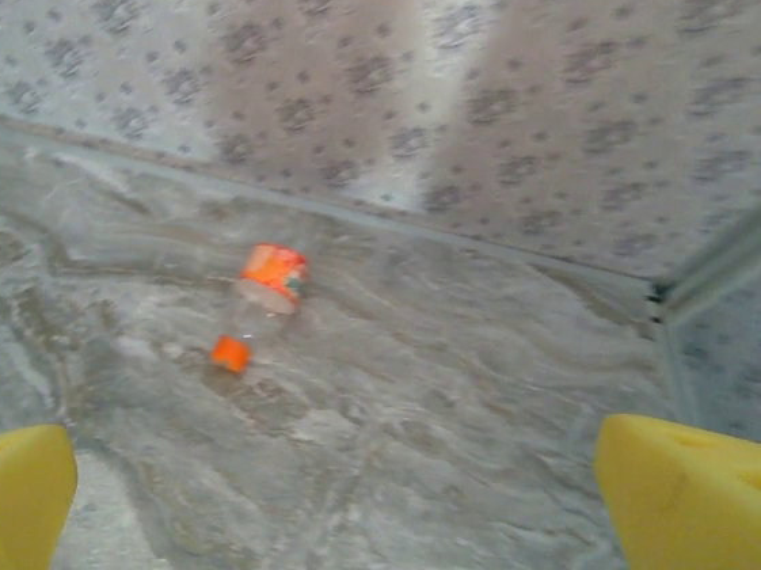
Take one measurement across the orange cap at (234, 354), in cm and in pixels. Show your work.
Actual size ≈ 2.9 cm
Opposite edges: (215, 347), (247, 360)
Size in pixels = √((247 - 215)² + (360 - 347)²) = 35 px
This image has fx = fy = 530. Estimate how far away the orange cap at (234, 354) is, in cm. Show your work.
Depth = focal length × actual size / size in pixels = 530 × 2.9 / 35 = 43.9 cm
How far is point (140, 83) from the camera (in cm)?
52.2
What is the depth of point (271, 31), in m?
0.46
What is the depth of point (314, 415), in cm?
45.4
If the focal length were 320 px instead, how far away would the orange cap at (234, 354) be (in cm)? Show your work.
Depth = focal length × actual size / size in pixels = 320 × 2.9 / 35 = 26.5 cm
